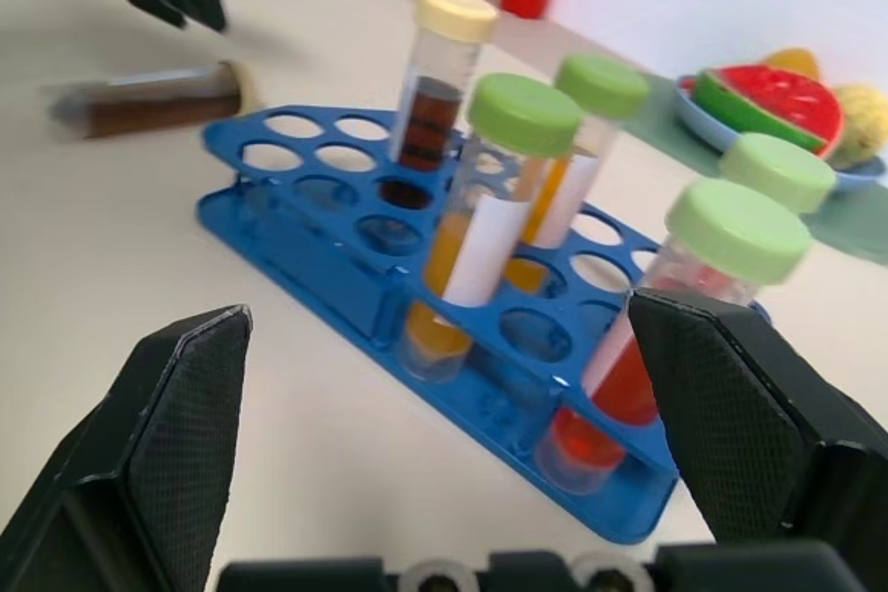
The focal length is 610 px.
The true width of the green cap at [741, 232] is 3 centimeters.
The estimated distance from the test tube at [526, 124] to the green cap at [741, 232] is 7 centimeters.
